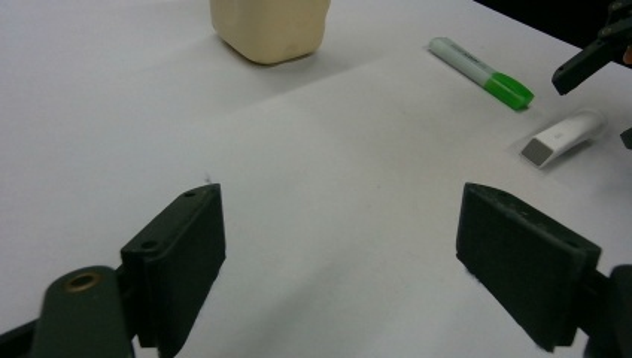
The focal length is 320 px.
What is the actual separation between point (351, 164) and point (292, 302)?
101mm

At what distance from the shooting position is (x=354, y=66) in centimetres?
31.1

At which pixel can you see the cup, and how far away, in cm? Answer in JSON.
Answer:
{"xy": [270, 24], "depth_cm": 24.8}

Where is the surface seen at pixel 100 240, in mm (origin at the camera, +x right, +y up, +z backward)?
(-102, -29, -153)

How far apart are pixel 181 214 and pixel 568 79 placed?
0.319m

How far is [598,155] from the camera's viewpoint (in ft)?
0.910

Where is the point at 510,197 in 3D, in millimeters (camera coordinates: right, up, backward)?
(53, -5, -87)

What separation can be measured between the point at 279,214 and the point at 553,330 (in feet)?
0.438

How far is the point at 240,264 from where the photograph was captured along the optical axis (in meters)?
0.157

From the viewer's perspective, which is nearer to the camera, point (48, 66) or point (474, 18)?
point (48, 66)

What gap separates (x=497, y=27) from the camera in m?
0.458

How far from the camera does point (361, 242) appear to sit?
0.178 m

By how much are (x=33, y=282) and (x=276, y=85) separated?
0.198m

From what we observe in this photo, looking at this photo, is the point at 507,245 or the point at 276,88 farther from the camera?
the point at 276,88

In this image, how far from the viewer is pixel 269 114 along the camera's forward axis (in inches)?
9.44

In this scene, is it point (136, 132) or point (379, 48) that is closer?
point (136, 132)

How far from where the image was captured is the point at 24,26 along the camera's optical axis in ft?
0.864

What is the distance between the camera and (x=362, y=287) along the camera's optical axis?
16.0cm
